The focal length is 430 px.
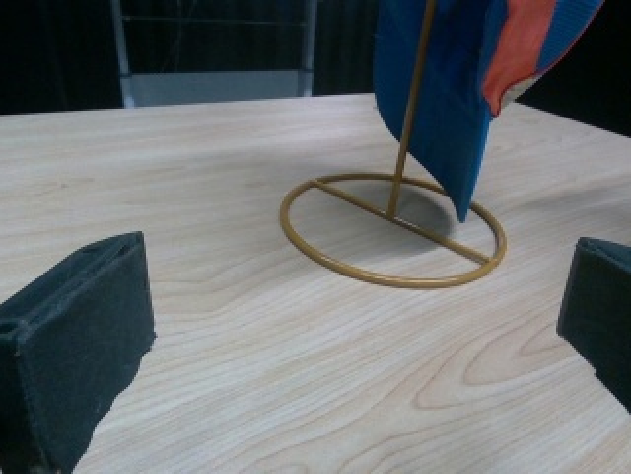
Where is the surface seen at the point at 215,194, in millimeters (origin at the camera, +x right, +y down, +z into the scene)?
(-77, -33, 331)

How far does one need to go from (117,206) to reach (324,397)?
21.0 centimetres

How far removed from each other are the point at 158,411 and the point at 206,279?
0.282 ft

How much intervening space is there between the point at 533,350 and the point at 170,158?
32.2 centimetres

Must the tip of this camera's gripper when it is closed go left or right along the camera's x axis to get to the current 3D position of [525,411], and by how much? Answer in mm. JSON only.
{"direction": "right", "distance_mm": 79}

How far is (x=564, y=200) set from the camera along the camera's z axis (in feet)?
1.221

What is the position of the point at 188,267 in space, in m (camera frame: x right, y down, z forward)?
(-0.074, 0.018, 0.248)

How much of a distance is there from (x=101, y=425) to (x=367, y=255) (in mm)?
170

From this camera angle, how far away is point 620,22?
126.5 cm

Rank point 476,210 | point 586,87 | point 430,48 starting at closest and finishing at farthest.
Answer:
1. point 430,48
2. point 476,210
3. point 586,87

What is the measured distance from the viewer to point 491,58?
20.8 cm

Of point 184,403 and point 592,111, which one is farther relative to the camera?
point 592,111

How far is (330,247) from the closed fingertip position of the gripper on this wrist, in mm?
163

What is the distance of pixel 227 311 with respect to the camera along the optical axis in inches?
8.64

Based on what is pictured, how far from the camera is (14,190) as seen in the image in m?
0.312

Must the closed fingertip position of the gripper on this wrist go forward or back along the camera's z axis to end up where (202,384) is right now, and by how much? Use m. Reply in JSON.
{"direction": "forward", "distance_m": 0.066}

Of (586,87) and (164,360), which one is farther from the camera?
(586,87)

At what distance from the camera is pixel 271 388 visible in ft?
0.592

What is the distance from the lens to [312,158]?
0.412 metres

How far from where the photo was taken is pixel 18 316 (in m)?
0.060

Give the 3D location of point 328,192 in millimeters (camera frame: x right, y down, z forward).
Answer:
(10, -36, 347)

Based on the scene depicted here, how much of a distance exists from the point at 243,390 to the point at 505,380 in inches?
4.62

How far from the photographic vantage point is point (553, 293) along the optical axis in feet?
0.829

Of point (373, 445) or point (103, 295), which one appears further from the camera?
point (373, 445)

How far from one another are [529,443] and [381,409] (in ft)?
0.191

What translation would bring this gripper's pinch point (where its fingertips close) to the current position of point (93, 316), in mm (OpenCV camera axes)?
(-48, 6, -40)

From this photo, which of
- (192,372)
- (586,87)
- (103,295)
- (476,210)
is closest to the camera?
(103,295)
